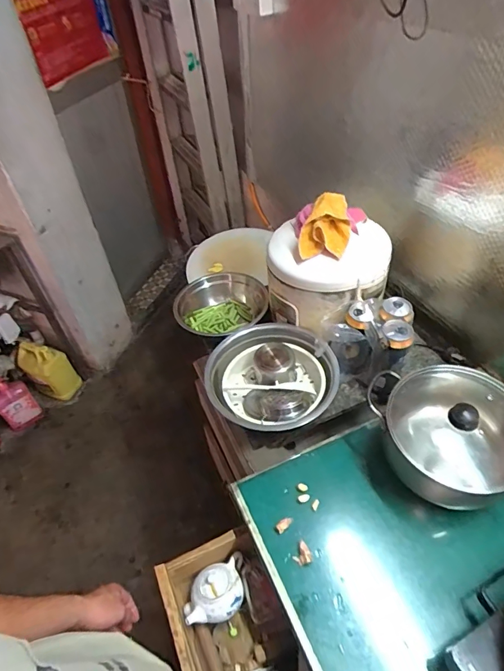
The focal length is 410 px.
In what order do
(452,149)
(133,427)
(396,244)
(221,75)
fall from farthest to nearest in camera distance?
1. (133,427)
2. (221,75)
3. (396,244)
4. (452,149)

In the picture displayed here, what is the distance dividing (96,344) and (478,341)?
61.18 inches

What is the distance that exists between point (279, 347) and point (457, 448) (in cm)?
38.3

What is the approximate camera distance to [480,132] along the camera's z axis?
0.719 metres

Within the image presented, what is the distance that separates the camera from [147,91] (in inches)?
64.41

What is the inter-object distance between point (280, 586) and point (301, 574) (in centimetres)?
4.0

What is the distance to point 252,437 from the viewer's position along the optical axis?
82.9 cm

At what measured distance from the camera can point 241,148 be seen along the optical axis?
5.516 ft

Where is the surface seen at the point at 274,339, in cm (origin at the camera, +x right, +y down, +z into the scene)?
(5.1, 0.9, 91.2)

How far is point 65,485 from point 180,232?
4.613ft

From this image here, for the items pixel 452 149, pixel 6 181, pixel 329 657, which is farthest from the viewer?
pixel 6 181

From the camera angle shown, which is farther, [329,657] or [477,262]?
[477,262]

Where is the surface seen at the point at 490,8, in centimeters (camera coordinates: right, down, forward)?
(36.2, -49.8, 61.8)

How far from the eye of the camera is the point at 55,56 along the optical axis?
4.420ft

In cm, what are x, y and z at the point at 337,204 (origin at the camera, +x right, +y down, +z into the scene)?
(17.2, -26.4, 82.0)

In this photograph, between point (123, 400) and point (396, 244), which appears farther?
point (123, 400)

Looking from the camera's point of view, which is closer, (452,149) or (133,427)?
(452,149)

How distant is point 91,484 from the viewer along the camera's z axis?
5.421 ft

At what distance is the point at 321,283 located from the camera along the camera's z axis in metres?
0.802

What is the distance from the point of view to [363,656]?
0.551 meters

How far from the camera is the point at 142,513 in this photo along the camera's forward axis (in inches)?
60.99

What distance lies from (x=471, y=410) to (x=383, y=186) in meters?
0.619

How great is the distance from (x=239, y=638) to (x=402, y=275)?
2.804ft
